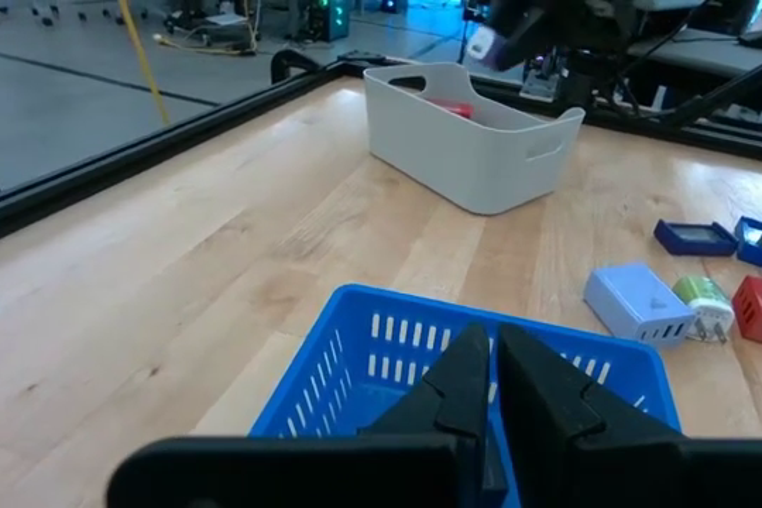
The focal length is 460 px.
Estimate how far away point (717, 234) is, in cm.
42.1
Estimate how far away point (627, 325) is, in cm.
29.4
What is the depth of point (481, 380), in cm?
7.5
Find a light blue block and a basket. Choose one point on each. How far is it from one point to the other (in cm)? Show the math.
Light blue block: pixel (634, 302), depth ≈ 29.8 cm
Basket: pixel (487, 160), depth ≈ 37.6 cm
Offset across the image ≈ 14.1 cm
Depth offset = 37.6 − 29.8 = 7.8 cm
Straight-line distance = √(offset across the image² + depth offset²) = √(14.1² + 7.8²) = 16.1 cm
